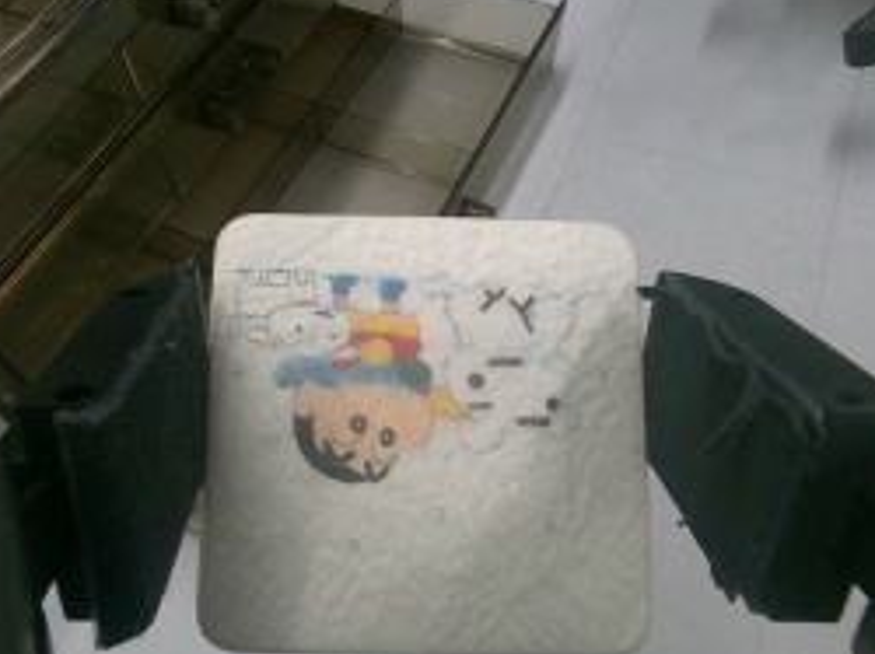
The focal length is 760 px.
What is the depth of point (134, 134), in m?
0.20
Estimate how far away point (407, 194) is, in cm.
27.4
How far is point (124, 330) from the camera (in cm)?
8.3
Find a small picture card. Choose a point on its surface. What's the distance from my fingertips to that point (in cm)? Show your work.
Where the fingertips would meet: at (408, 366), depth ≈ 10.8 cm
Small picture card: at (428, 480), depth ≈ 8.7 cm
Forward = object depth - fingertip depth = 8.7 - 10.8 = -2.1 cm
Right of the fingertips ≈ 0.1 cm
Down from the fingertips ≈ 1.4 cm
Straight-line distance = √(forward² + right² + down²) = √((-2.1)² + 0.1² + 1.4²) = 2.5 cm
